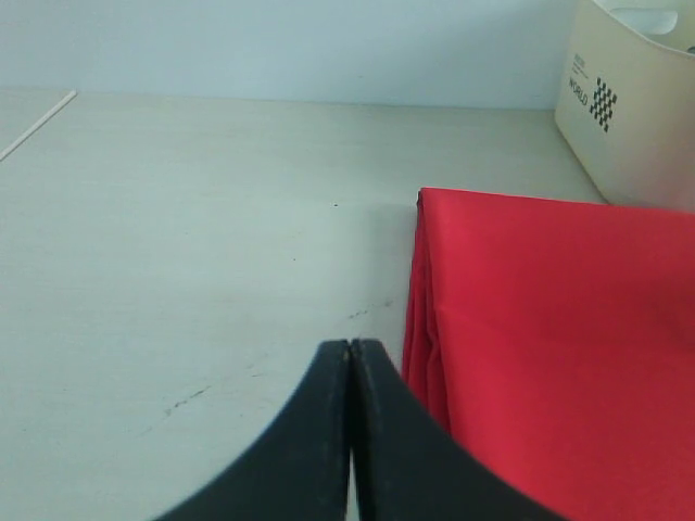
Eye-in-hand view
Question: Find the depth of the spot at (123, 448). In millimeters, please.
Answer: Roughly 291 millimeters.

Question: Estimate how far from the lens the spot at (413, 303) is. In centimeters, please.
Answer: It's 37.4 centimeters away.

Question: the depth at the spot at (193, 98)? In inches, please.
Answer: I'd say 25.0 inches.

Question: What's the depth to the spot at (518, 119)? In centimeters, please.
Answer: About 60.5 centimeters.

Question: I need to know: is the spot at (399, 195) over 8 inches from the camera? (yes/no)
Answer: Yes.

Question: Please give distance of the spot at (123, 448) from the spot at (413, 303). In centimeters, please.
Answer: I get 19.8 centimeters.

